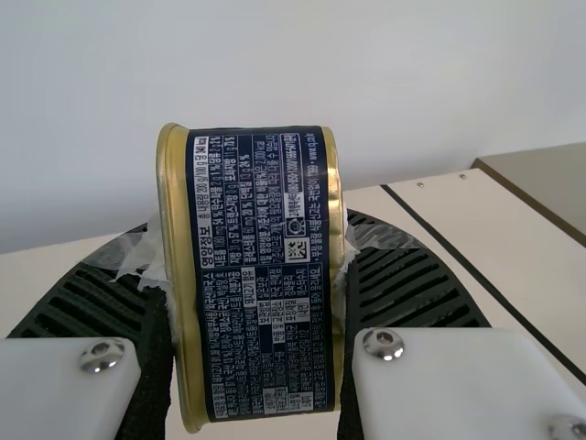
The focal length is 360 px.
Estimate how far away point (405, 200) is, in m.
0.680
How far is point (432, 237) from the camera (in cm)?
61.2
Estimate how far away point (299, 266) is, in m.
0.097
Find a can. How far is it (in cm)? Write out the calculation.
Pixel: (214, 385)
Edge pixels: (243, 129), (272, 415)
Size in the image = sqrt((272 - 243)**2 + (415 - 129)**2) = 287 px
Physical size ~ 8.2 cm
Distance from the camera = focal length * physical size / size in the image = 360 * 8.2 / 287 = 10.3 cm
